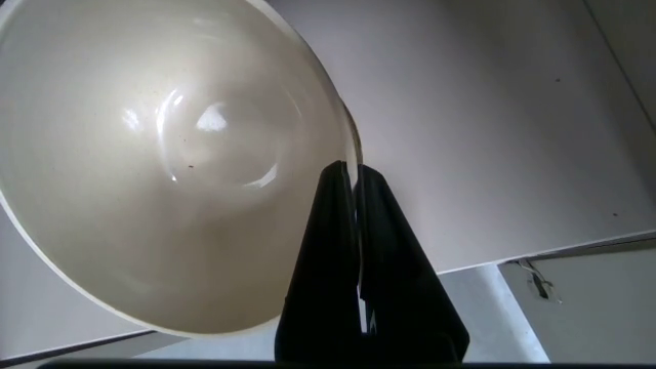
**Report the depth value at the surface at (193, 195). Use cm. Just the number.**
20.0

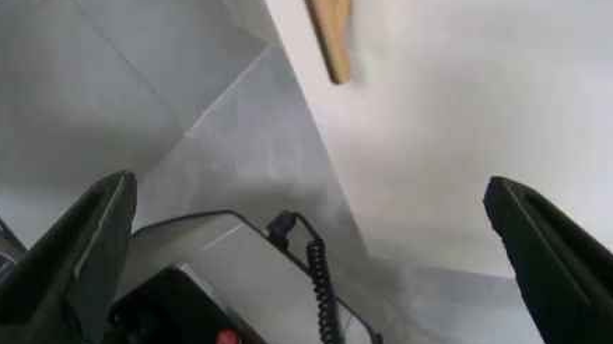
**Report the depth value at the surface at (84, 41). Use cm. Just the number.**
70.6

